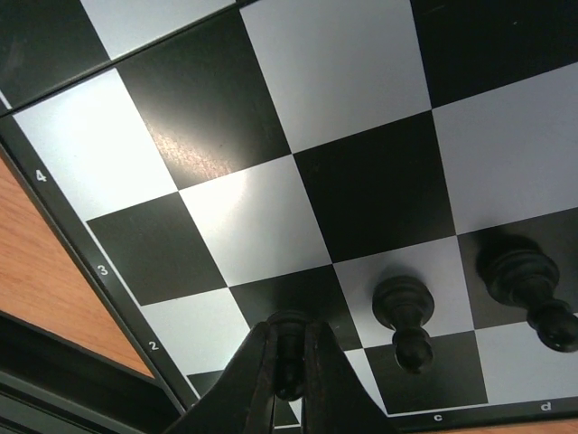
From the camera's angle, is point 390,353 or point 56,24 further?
point 390,353

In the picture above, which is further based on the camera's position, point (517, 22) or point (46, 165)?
point (46, 165)

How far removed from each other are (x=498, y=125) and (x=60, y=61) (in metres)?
0.099

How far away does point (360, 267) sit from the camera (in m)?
0.094

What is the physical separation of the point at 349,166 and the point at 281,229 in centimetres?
2.4

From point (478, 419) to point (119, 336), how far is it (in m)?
0.135

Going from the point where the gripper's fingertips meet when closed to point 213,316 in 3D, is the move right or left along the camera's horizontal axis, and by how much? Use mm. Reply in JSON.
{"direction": "left", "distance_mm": 25}

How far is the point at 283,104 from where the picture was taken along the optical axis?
0.078 metres

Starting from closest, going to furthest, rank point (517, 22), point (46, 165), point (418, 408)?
point (517, 22), point (46, 165), point (418, 408)

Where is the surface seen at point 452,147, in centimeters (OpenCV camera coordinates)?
(3.6, -1.5, 7.7)

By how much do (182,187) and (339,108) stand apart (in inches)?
1.72

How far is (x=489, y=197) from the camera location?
8.1 centimetres

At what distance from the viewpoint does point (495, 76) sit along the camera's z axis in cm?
7.0

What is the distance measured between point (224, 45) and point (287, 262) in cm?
5.5

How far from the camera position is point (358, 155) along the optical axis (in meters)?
0.081

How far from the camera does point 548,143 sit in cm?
7.4

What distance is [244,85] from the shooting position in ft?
0.254

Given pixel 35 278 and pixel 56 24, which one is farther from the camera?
pixel 35 278

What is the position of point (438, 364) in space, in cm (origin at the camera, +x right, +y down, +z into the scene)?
(4.5, 4.5, 10.6)

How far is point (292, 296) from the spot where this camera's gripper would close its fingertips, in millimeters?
13

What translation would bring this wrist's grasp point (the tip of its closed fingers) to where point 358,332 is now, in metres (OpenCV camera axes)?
(0.019, 0.000, 0.009)

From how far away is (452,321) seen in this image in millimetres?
98

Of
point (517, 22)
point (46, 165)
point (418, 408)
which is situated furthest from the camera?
point (418, 408)

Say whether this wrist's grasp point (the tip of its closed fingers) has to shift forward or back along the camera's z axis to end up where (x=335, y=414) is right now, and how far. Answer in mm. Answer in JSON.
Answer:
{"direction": "back", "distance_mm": 42}

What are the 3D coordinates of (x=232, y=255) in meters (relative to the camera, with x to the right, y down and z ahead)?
(-0.016, 0.011, 0.098)

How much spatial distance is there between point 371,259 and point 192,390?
0.084 meters

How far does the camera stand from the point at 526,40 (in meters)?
0.067
